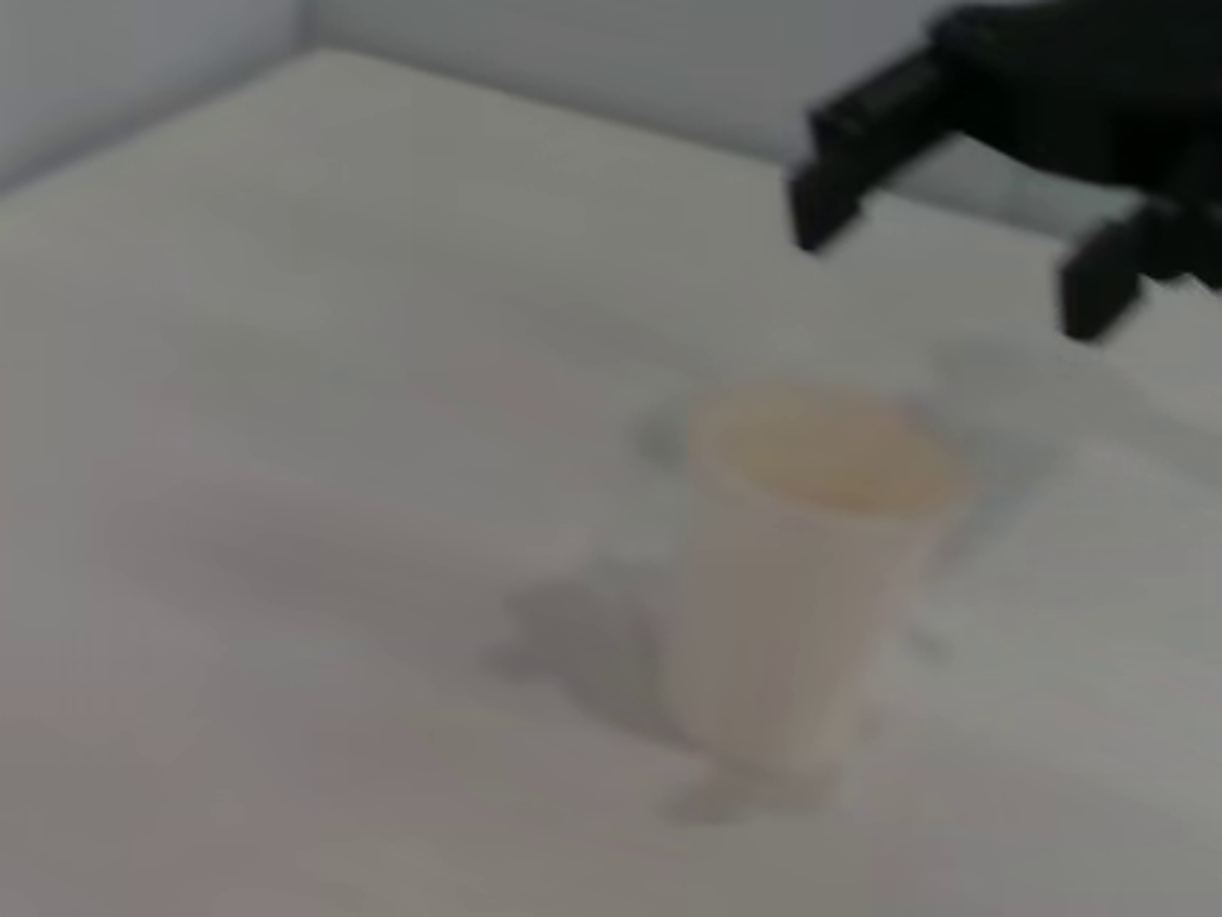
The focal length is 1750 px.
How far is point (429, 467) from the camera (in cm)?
56.2
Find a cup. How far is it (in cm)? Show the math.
Location: (806, 573)
Opposite edges: (762, 774), (842, 389)
Size in pixels = √((842 - 762)² + (774 - 389)²) = 393 px
Real size ≈ 10.2 cm
Distance from the camera = focal length · real size / size in pixels = 1750 · 10.2 / 393 = 45.4 cm
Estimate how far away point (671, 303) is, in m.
0.718
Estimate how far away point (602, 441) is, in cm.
59.9
